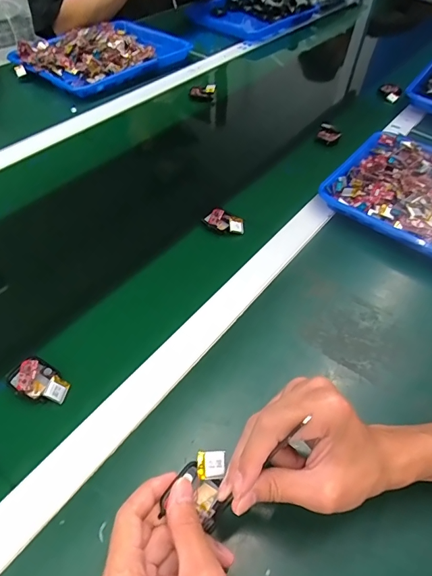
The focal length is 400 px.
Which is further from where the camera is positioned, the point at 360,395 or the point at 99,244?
the point at 99,244

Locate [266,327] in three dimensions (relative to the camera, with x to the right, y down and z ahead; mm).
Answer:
(57, 44, 445)

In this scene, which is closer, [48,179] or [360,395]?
[360,395]

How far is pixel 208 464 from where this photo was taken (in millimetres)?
297

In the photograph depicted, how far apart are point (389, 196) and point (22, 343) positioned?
3.211 feet

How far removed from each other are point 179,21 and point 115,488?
3.465ft

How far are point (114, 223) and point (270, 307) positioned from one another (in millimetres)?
1030

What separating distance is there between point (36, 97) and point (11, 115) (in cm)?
6.3

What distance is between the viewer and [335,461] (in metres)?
0.269

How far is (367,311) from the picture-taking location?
47.1 cm

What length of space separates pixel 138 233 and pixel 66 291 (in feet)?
1.069

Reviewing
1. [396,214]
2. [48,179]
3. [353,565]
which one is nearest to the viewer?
[353,565]

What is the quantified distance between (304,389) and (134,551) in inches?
5.85

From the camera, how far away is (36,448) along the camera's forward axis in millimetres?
353

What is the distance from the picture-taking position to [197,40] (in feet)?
3.331

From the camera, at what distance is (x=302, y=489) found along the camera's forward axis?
10.45 inches

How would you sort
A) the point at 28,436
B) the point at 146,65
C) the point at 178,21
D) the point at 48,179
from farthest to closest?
1. the point at 48,179
2. the point at 178,21
3. the point at 146,65
4. the point at 28,436

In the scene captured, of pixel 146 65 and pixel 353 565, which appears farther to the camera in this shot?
pixel 146 65

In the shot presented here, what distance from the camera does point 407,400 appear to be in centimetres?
39.9

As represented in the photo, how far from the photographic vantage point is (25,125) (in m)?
0.743

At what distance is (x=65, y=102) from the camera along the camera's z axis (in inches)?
29.79

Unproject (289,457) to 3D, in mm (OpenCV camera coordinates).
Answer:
(54, 125, 292)

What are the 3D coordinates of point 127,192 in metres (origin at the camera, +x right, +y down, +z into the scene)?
(-0.293, -0.319, 1.338)
